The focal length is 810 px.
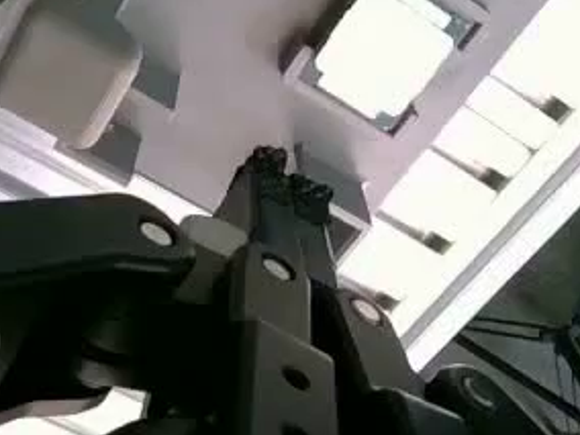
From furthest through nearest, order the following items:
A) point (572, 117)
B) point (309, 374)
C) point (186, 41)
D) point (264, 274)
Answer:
1. point (572, 117)
2. point (186, 41)
3. point (264, 274)
4. point (309, 374)

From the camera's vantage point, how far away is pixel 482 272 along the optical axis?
15.88 inches

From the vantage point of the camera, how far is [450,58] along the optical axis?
341 mm

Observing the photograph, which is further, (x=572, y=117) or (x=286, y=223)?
(x=572, y=117)

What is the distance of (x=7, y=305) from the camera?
0.092 metres

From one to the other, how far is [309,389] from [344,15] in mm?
242

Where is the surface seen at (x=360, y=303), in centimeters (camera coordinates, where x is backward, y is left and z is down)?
(-13.4, -1.1, 1.4)

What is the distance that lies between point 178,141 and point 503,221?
0.511 ft

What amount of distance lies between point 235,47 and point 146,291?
0.238 metres

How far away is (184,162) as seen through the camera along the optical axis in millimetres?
357

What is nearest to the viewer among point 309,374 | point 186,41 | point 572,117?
point 309,374

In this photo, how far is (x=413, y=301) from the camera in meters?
0.410

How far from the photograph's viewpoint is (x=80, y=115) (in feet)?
0.642

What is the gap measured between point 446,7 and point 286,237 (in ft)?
0.658

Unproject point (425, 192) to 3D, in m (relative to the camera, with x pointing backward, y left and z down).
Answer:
(-0.381, -0.061, -0.011)

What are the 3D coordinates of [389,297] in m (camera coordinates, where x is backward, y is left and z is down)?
(-0.409, -0.049, 0.040)

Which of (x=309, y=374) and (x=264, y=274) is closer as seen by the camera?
(x=309, y=374)

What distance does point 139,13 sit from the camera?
323 mm

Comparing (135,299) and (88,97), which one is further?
(88,97)

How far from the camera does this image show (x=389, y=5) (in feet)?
1.032

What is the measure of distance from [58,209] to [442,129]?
0.272 meters

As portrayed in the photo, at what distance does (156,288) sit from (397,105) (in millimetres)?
239

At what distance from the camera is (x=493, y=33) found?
0.338 metres
